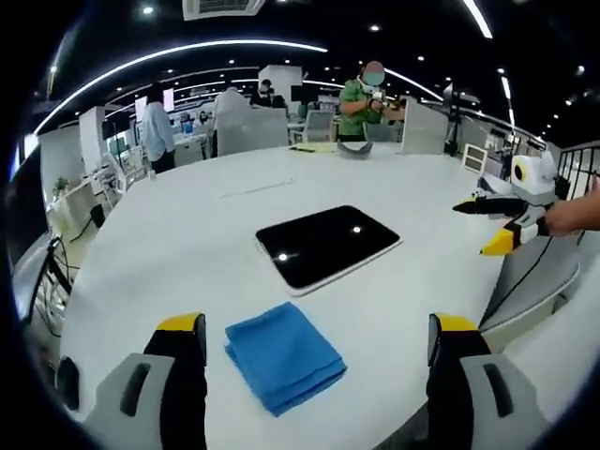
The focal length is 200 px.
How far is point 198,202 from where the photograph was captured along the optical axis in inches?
18.90

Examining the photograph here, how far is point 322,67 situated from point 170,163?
18.563 ft

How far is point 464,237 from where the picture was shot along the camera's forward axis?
1.172ft

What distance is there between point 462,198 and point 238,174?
0.82m

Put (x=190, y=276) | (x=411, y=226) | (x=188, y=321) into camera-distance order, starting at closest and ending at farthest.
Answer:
(x=188, y=321) < (x=190, y=276) < (x=411, y=226)

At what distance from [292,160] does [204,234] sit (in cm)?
56.7

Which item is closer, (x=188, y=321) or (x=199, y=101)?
(x=188, y=321)

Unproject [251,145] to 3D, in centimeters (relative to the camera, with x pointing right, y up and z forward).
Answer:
(-36.9, 51.2, 110.9)

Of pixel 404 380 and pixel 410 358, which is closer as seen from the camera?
pixel 404 380

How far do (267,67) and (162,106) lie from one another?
454.5 centimetres

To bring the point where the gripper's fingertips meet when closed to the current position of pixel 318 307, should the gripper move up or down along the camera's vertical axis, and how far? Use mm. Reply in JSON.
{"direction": "down", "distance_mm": 47}

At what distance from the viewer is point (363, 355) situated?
0.17m

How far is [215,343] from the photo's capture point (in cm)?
17.9

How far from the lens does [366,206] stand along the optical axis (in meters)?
0.46

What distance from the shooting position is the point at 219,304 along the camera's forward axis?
0.23 meters

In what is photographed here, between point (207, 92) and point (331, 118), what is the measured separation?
4725 millimetres

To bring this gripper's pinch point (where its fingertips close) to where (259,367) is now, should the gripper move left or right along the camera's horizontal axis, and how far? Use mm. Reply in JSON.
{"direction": "left", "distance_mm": 48}

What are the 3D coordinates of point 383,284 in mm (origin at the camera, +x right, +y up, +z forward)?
(103, -79, 261)

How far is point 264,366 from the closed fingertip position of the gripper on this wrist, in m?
0.10

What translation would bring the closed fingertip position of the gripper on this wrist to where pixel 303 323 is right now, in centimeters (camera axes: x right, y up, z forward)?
(-0.6, -5.3, 7.4)

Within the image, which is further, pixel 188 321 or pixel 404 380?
pixel 404 380

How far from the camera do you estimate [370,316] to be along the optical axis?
0.22m

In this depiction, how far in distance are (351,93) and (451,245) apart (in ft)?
5.29

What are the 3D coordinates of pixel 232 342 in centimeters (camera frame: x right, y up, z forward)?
(-8.4, -12.0, 17.2)

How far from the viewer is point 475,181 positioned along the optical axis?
0.81 metres

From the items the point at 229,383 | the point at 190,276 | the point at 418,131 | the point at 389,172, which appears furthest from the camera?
the point at 418,131

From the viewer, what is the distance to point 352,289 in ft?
0.84
